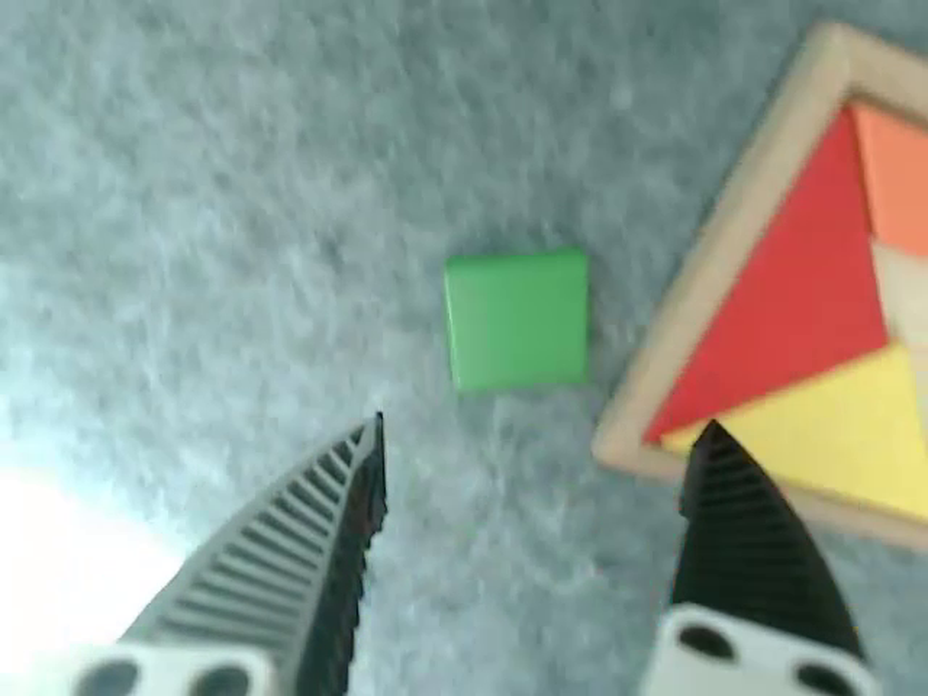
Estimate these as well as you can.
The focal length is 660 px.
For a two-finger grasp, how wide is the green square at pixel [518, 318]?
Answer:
1.3 inches
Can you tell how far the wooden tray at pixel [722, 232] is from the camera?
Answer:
5.9 inches
